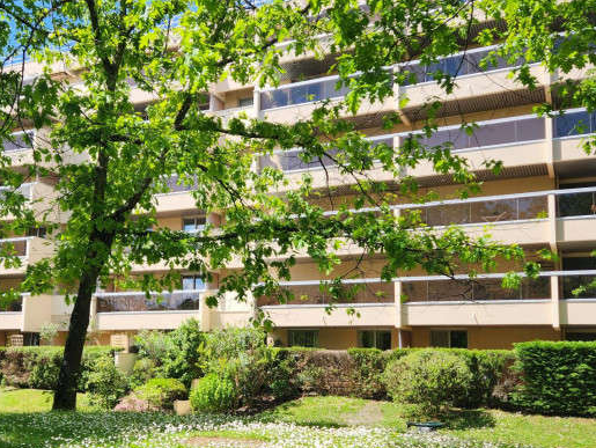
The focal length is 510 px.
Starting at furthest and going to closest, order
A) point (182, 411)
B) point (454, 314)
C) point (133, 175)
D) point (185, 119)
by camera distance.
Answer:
point (454, 314) > point (182, 411) > point (133, 175) > point (185, 119)

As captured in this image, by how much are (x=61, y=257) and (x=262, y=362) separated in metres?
14.0

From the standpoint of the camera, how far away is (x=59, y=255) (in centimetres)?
862

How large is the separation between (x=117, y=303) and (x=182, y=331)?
10891 mm

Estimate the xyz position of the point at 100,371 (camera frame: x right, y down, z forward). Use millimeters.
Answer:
(-8962, 6645, 21452)

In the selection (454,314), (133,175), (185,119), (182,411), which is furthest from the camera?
(454,314)

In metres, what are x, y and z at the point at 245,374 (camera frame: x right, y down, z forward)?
(-2.24, 6.41, 20.90)

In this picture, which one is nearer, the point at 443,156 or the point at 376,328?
the point at 443,156

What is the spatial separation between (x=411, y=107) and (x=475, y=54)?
19.8 feet

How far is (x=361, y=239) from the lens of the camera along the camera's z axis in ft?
30.8

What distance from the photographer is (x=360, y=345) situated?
99.8 feet

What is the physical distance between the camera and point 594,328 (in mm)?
27127

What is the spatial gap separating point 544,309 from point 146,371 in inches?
764

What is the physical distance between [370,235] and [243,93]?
101ft

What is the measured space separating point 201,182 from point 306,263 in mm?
20542

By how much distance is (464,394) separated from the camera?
1983 centimetres

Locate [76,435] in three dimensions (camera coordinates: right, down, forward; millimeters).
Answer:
(-4383, 4199, 9211)

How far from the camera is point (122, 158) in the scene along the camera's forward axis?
8711 mm

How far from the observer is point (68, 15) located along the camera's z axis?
12.9 metres

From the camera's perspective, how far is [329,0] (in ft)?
24.2

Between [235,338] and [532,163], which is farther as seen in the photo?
[532,163]

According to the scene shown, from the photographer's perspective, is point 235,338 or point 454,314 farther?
point 454,314

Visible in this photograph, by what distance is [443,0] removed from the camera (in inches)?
310
